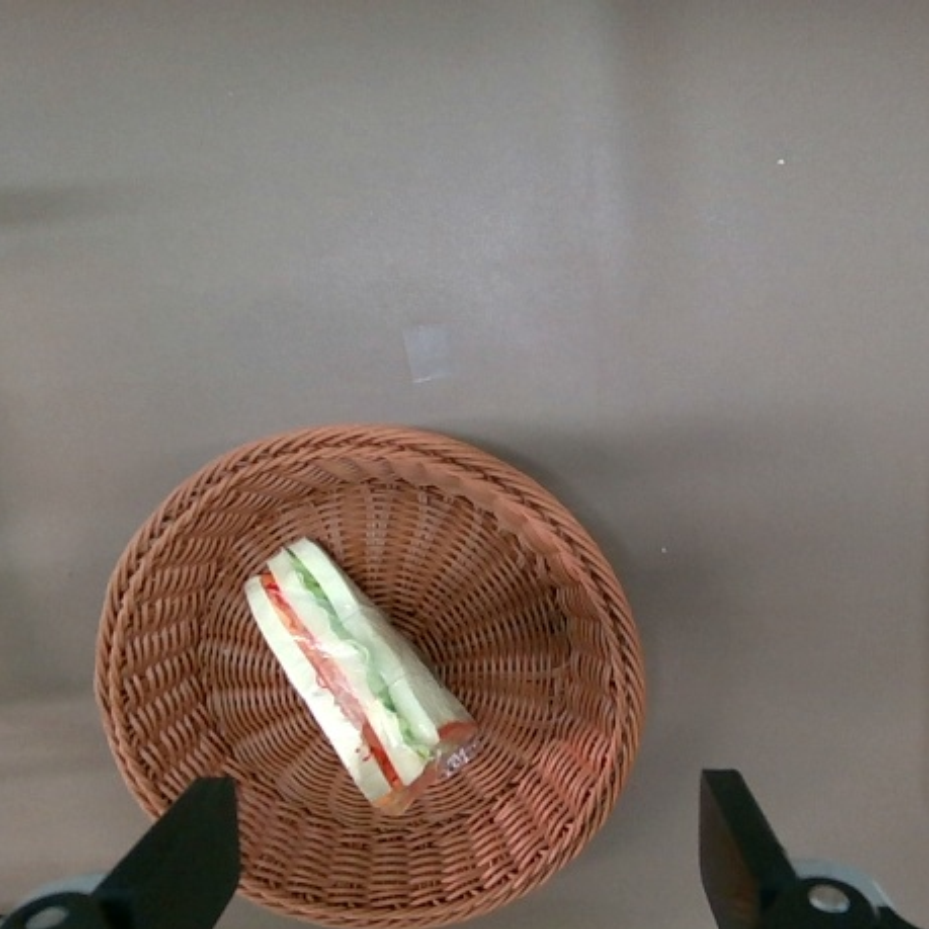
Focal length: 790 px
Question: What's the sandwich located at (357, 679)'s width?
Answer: Approx. 5.7 cm

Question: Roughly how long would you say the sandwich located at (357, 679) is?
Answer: Approx. 14.3 cm

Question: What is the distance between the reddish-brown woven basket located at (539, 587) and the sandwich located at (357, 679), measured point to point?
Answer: Approx. 11.7 cm

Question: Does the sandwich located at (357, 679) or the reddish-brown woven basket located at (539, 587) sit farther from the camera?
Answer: The reddish-brown woven basket

